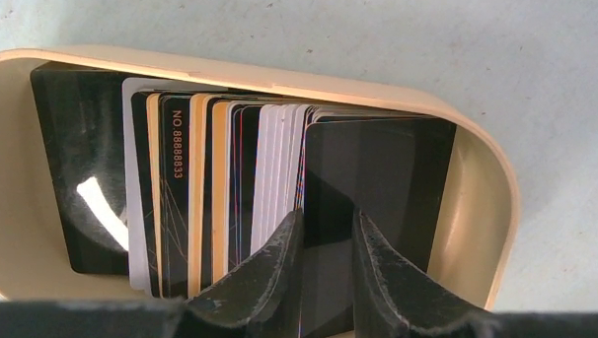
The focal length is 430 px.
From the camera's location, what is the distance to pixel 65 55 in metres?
0.13

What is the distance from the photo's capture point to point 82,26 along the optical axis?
0.17 metres

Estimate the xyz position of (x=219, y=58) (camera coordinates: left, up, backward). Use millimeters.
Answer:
(30, 43, -167)

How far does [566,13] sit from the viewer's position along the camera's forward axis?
14.5 cm

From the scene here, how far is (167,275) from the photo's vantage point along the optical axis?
0.17 m

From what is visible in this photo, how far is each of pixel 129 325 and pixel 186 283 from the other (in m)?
0.14

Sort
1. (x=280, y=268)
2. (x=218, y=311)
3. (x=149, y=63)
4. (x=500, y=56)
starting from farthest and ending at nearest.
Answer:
(x=500, y=56) > (x=149, y=63) > (x=280, y=268) > (x=218, y=311)

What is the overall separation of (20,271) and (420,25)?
17.7cm

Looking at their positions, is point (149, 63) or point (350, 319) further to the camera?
point (350, 319)

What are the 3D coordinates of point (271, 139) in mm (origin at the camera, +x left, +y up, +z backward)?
(9, 10, -146)

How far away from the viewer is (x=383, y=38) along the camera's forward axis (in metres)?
0.16

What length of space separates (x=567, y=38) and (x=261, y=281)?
14.2cm

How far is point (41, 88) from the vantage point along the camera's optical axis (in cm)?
15.7

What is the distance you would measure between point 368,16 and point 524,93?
0.07m

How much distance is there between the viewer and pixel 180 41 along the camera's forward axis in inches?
6.55

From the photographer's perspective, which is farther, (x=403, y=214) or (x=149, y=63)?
(x=403, y=214)

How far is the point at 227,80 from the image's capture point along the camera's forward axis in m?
0.13

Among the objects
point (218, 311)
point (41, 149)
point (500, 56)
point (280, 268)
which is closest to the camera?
point (218, 311)

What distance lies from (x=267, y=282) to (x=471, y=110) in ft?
0.38

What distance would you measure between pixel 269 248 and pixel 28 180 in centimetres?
11.9

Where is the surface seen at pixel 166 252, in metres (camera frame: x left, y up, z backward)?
(0.050, -0.032, -0.167)

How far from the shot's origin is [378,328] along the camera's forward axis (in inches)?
2.45

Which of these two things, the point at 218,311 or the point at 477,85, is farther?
the point at 477,85
